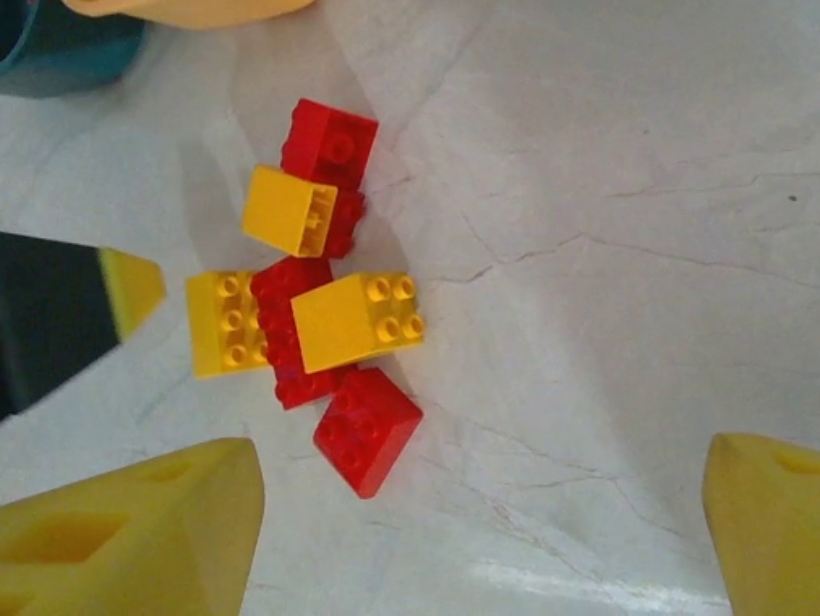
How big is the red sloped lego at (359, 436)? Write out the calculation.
True span: about 4.1 cm
Opposite edges: (339, 471), (392, 382)
Span in pixels = sqrt((392 - 339)^2 + (471 - 382)^2) = 104 px
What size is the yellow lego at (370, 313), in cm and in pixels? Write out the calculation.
True span: about 4.9 cm
Opposite edges: (298, 333), (414, 302)
Span in pixels = sqrt((414 - 298)^2 + (333 - 302)^2) = 120 px
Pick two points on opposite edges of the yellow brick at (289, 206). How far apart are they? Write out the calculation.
True span: about 3.0 cm
Opposite edges: (277, 247), (298, 179)
Span in pixels = sqrt((298 - 277)^2 + (247 - 179)^2) = 71 px
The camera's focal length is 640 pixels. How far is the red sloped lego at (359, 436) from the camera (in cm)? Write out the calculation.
Depth = focal length * true span / span in pixels = 640 * 4.1 / 104 = 25.2 cm
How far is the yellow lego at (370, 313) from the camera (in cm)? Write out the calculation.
Depth = focal length * true span / span in pixels = 640 * 4.9 / 120 = 26.1 cm
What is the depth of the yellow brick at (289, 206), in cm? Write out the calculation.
Depth = focal length * true span / span in pixels = 640 * 3.0 / 71 = 27.0 cm
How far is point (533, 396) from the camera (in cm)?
23.9
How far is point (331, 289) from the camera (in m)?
0.253
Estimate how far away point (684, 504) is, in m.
0.209
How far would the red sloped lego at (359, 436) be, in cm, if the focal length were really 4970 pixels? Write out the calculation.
Depth = focal length * true span / span in pixels = 4970 * 4.1 / 104 = 195.9 cm
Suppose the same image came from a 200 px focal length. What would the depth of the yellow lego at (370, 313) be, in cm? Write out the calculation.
Depth = focal length * true span / span in pixels = 200 * 4.9 / 120 = 8.2 cm
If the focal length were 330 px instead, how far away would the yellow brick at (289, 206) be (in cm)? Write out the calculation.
Depth = focal length * true span / span in pixels = 330 * 3.0 / 71 = 13.9 cm
